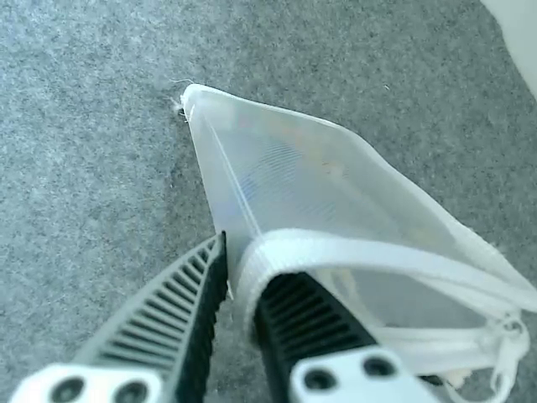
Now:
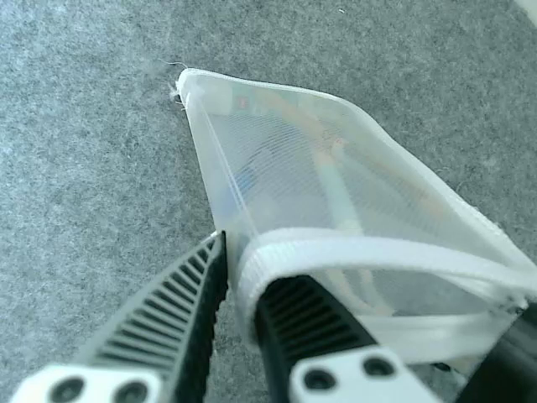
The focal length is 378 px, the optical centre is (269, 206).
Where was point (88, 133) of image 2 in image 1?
[138, 156]
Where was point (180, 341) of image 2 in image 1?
on the gripper
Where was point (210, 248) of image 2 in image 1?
on the gripper
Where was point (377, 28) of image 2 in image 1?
[418, 109]
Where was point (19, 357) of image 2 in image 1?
[24, 365]
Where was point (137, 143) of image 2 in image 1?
[181, 174]
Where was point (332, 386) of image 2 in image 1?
on the gripper
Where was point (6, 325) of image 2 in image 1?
[18, 330]
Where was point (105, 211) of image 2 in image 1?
[139, 233]
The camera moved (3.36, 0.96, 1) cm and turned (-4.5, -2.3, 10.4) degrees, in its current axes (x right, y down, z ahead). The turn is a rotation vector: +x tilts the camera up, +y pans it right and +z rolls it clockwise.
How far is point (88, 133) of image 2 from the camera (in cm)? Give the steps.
Match in image 1: (138, 156)
Lens distortion: small
Corrected for the turn = (138, 156) rotated by (4.5, 2.3, -10.4) degrees = (144, 150)
Parallax in x = 144 - 88 = 56 px
Pixels from centre = 144 - 269 = -125 px
Depth = (focal length · move right - pixels from centre · move ahead) / parallax = (378 · 3.36 - (-125) · 1) / 56 = (1270.08 - (-125)) / 56 = 1395.08 / 56 = 24.9 cm
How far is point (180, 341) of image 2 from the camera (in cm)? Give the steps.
Match in image 1: it moves with the camera, so can't triangulate
Depth by eye ≈ 8.5 cm
